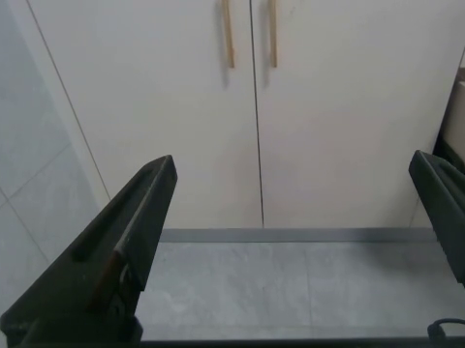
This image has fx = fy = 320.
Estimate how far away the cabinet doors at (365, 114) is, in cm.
69.9
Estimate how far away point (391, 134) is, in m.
0.716
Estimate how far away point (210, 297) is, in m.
0.859
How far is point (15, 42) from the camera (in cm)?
56.2
